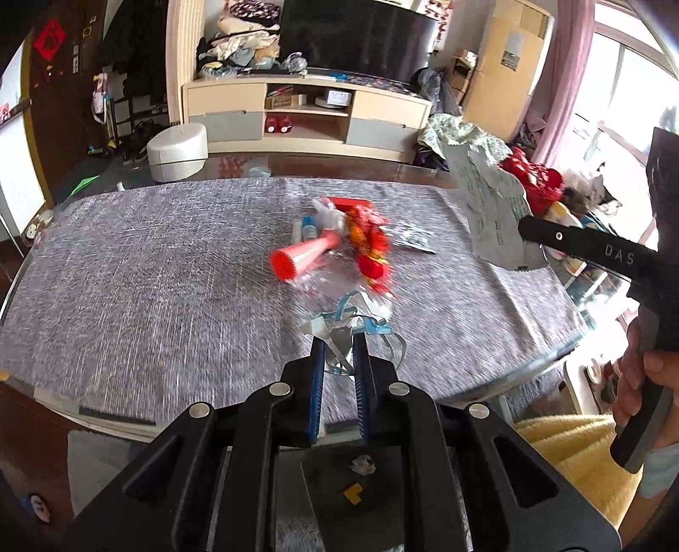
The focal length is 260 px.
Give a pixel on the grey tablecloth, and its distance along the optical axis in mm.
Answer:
[149, 263], 269 mm

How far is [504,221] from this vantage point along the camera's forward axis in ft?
0.573

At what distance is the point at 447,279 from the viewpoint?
0.338 metres

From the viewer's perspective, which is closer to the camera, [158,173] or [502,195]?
[502,195]

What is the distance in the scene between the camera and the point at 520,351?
26.9cm

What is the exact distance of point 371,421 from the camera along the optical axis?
2.54 inches

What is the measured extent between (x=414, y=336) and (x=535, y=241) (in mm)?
160

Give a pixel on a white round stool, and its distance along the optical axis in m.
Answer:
(178, 149), 0.906 m

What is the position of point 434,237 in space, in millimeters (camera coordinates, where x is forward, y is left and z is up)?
(400, -151, 59)

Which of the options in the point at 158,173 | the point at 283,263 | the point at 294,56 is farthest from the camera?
the point at 294,56

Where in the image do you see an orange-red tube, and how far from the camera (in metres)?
[304, 257], 0.271 metres

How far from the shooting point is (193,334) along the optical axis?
225 mm

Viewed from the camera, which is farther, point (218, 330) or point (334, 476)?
point (334, 476)

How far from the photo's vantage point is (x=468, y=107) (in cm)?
149.1

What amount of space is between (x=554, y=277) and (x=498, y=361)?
0.976ft

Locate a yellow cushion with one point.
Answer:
[582,459]

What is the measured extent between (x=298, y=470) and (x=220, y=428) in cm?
52.7

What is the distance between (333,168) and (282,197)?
0.173 metres

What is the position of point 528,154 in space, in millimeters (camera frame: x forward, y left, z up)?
(1437, -1406, 893)

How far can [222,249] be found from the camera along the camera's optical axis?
0.306m

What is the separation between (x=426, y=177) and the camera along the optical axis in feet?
1.863

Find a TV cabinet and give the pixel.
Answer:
[306,115]
